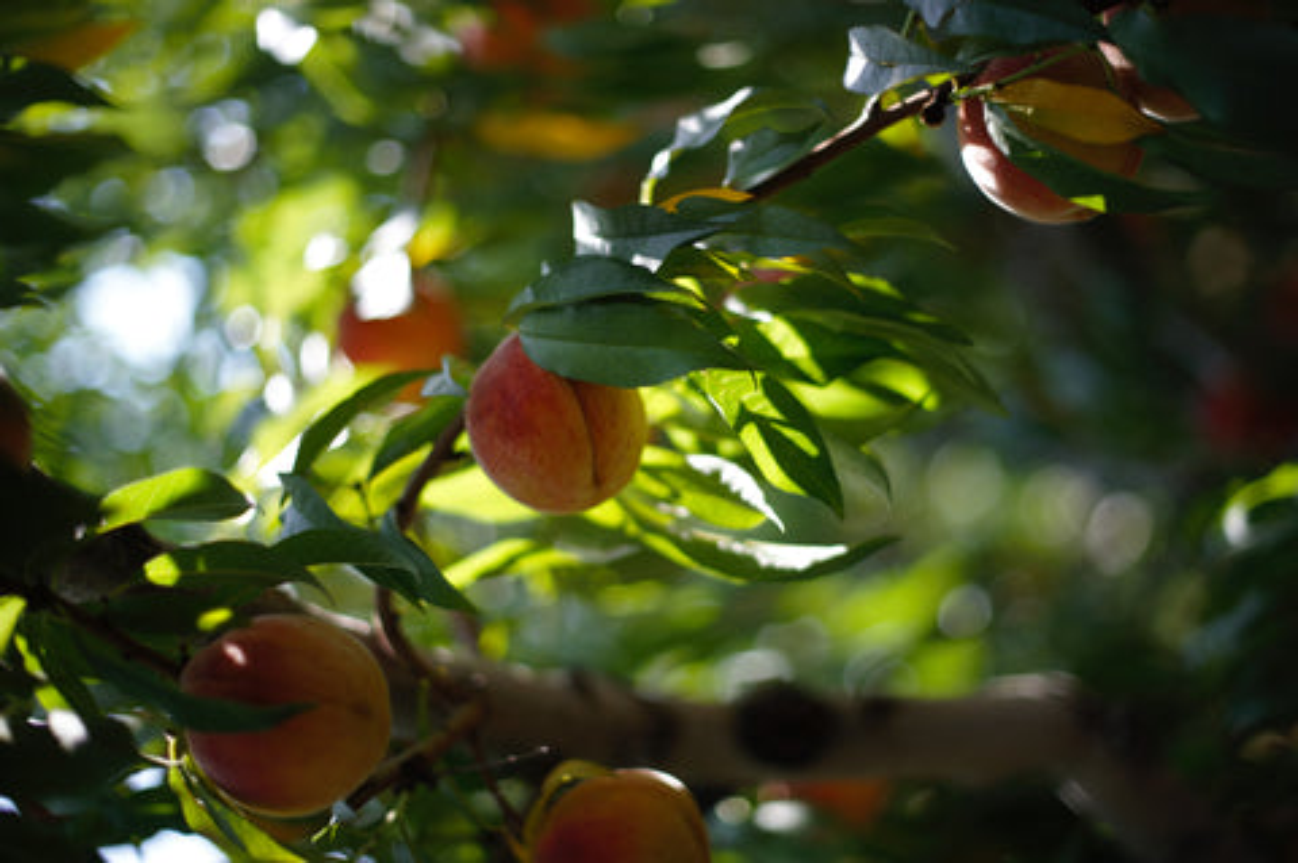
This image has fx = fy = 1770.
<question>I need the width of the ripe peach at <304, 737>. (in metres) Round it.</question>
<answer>0.07 m.</answer>
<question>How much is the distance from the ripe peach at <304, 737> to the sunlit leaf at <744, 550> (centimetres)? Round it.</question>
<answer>17 cm.</answer>
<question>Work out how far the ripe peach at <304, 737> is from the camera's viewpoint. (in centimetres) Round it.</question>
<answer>59 cm.</answer>
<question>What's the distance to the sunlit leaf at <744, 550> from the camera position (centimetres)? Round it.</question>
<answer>65 cm.</answer>
